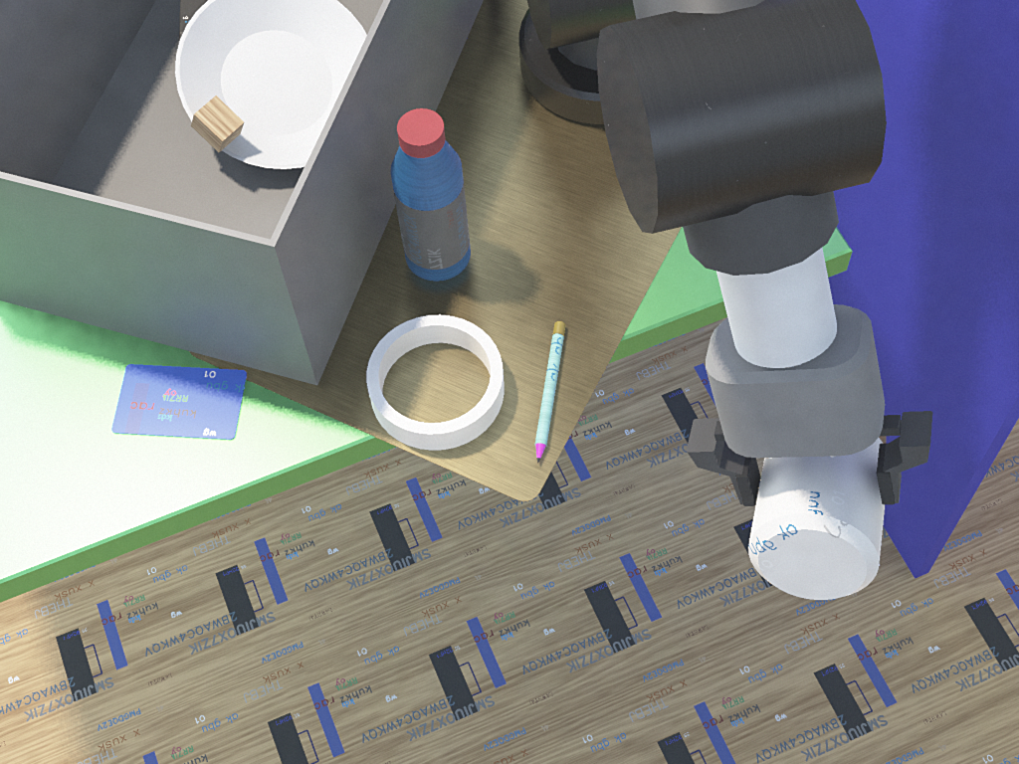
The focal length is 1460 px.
what is distance of the pen at pixel (549, 388) to the camera Answer: Roughly 39 inches.
Report the point-to-point distance between point (258, 232) and point (801, 172). Answer: Around 21 inches, point to point.
Calculate the distance from the pen at pixel (549, 388) to the card at pixel (179, 402). Answer: About 10 inches, straight-line.
Which is nearest the camera out of point (747, 577) and the card at pixel (179, 402)? Answer: It's the card at pixel (179, 402).
What depth would a depth sensor at the camera report for the block at pixel (217, 123)? Answer: I'd estimate 41 inches.
